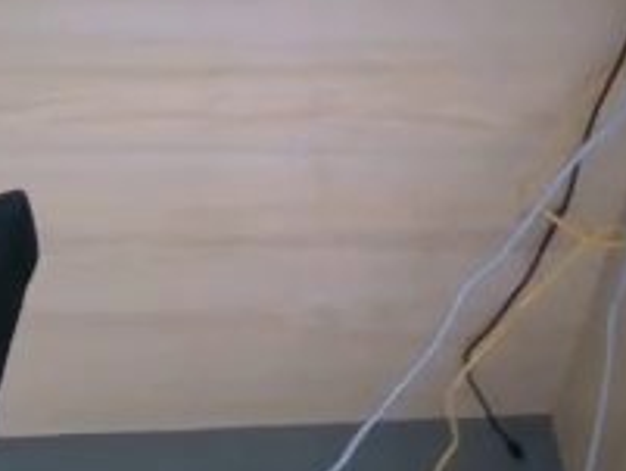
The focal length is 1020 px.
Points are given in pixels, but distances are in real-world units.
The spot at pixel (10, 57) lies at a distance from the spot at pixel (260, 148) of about 22 centimetres.
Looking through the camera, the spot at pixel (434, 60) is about 89 centimetres away.
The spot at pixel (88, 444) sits 121 centimetres from the camera.
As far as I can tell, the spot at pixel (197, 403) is 120 centimetres from the camera.
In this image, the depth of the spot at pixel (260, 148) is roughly 95 centimetres.
